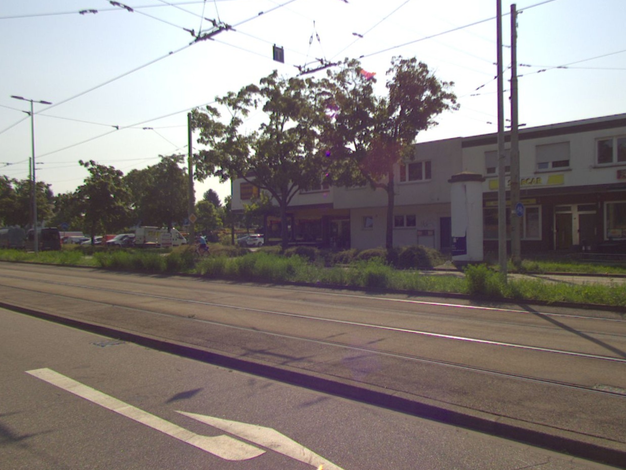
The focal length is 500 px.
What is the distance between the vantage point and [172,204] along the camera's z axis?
166ft

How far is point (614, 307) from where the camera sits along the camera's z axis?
9.36m

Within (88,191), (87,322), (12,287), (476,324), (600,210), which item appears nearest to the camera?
(476,324)

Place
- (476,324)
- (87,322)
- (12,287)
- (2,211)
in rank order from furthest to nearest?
(2,211), (12,287), (87,322), (476,324)

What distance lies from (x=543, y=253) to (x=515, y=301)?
20295 millimetres

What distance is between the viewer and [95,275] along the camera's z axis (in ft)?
70.0

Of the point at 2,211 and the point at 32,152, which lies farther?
the point at 2,211

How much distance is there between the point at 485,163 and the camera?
2909 cm

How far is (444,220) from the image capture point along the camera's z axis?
33346mm

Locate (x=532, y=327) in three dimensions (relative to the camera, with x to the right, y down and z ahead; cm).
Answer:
(355, 145, 809)

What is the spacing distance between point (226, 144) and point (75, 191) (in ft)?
88.6

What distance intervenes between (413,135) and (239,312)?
61.5 feet

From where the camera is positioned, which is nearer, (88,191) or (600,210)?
(600,210)

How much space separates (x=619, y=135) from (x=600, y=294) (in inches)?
718

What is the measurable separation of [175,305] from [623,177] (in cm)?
2253

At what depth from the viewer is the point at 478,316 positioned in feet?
30.2

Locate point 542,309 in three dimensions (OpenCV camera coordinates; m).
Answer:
(4.53, 1.43, 9.92)

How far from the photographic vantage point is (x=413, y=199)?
105 feet

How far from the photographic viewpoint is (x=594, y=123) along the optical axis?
25130 mm

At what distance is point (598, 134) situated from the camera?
25.0 meters

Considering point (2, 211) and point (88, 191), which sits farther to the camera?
point (2, 211)

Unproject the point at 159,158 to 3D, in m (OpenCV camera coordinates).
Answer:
(-15.71, -7.61, 51.68)

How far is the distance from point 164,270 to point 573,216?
2240cm
